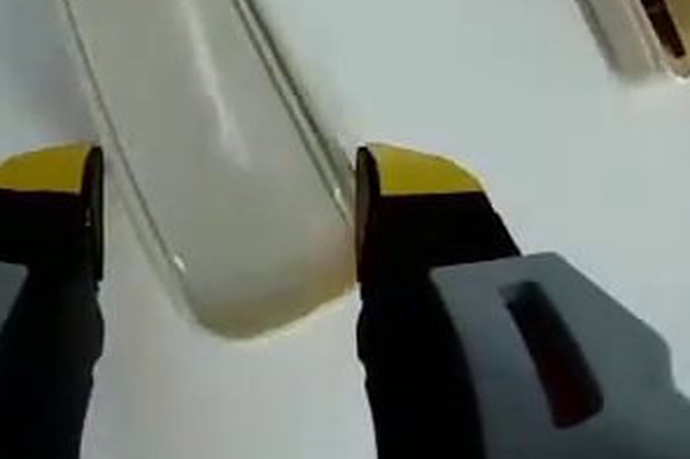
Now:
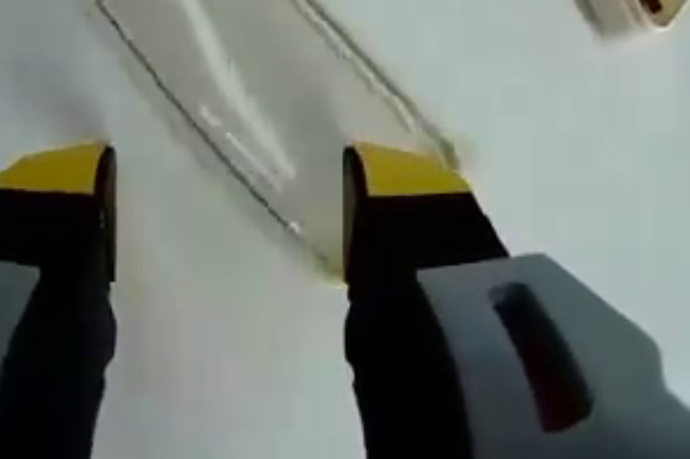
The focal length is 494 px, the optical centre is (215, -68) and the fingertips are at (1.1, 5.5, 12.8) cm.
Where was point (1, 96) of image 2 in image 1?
[1, 104]
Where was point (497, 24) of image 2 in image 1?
[513, 69]
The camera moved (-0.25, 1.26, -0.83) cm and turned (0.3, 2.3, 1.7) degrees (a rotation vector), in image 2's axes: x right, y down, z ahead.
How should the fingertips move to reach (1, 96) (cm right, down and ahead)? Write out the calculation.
Match in image 1: (1, 104)
Lens distortion: too large to triangulate
Depth by eye ≈ 13.3 cm
Right of the camera ≈ -6.5 cm
Down from the camera ≈ 5.0 cm
Offset = (right, down, depth) - fingertips = (-6.5, 5.0, 13.3) - (1.1, 5.5, 12.8) = (-7.6, -0.5, 0.5) cm
Between the fingers? no
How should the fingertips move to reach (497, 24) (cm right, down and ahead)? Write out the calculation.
Match in image 1: (513, 69)
Lens distortion: too large to triangulate
Depth by eye ≈ 15.2 cm
Right of the camera ≈ 10.0 cm
Down from the camera ≈ 3.3 cm
Offset = (right, down, depth) - fingertips = (10.0, 3.3, 15.2) - (1.1, 5.5, 12.8) = (8.9, -2.2, 2.4) cm
Between the fingers? no
